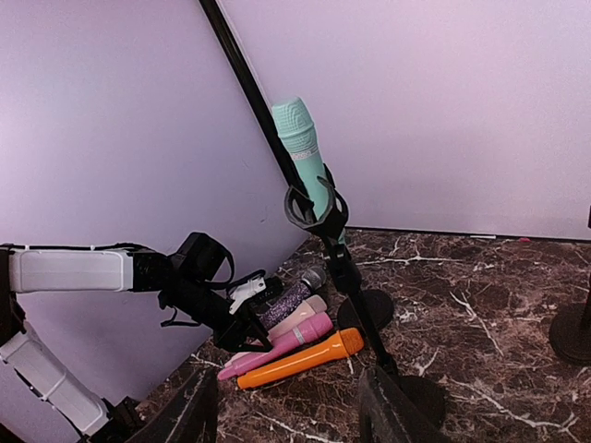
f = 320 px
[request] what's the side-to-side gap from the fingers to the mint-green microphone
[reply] 0.7 centimeters right.
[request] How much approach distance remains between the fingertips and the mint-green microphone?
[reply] Approximately 29.8 centimeters.
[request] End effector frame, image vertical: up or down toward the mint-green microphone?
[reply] Up.
